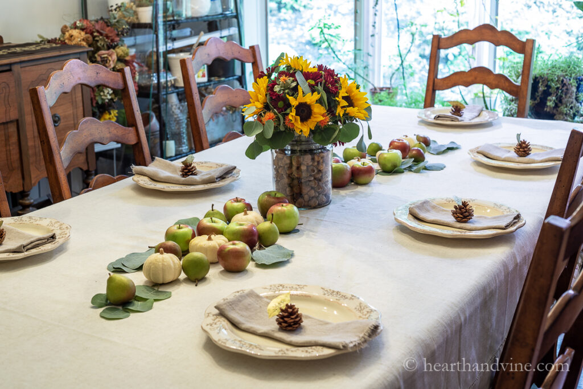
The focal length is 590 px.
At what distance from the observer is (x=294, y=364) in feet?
2.68

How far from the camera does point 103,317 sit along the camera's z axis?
95 centimetres

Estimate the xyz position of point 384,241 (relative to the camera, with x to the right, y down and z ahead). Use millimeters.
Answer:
(193, 97, 1235)

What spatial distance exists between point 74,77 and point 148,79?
1.53 meters

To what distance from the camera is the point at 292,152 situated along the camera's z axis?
137cm

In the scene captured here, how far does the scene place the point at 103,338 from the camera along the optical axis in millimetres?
889

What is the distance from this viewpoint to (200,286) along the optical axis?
1.06 m

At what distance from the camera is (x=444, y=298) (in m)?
0.99

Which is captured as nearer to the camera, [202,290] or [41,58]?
[202,290]

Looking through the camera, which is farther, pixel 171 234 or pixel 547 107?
pixel 547 107

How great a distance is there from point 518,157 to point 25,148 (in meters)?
2.07

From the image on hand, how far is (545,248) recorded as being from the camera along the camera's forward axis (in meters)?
0.69

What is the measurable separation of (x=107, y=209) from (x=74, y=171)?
2.07 metres

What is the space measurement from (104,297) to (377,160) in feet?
3.24

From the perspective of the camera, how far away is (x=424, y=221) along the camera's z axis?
129 centimetres

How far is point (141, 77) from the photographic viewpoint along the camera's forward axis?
3219 mm

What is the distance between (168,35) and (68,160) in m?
1.71

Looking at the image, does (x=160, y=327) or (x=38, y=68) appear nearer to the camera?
(x=160, y=327)

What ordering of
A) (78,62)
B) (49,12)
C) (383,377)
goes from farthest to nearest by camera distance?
(49,12), (78,62), (383,377)

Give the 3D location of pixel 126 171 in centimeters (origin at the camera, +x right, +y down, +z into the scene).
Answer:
(-93, -13, 337)

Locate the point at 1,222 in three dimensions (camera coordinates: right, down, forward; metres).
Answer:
(-0.57, 0.06, 1.18)

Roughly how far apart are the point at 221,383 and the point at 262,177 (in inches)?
37.0

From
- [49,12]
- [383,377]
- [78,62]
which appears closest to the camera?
[383,377]
